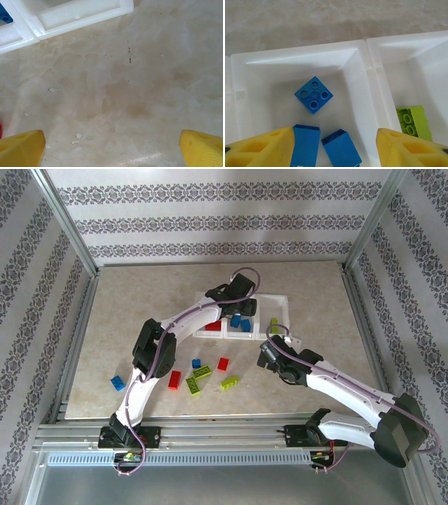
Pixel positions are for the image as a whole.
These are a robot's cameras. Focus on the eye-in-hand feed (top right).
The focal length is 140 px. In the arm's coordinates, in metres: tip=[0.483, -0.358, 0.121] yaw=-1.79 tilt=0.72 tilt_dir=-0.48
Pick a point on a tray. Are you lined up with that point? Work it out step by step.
Tray: at (373, 100)
Going straight down, the gripper lands at: (319, 126)
Error right in the picture: about 0.039 m
Error up in the picture: about 0.026 m
Picture right, in the arm's axes = (cos(yaw), sin(yaw)) = (cos(-1.79), sin(-1.79)) = (-0.217, -0.976)
Picture up, in the arm's axes = (-sin(yaw), cos(yaw)) = (0.976, -0.217)
Move = error right * picture right + error up * picture up = 0.039 * (-0.217, -0.976) + 0.026 * (0.976, -0.217) = (0.017, -0.044) m
New position = tip + move = (0.483, -0.358) + (0.017, -0.044) = (0.500, -0.402) m
Length of the move = sqrt(0.017^2 + (-0.044)^2) = 0.047 m
Lined up (within 0.02 m)? 0.047 >= 0.02, so no
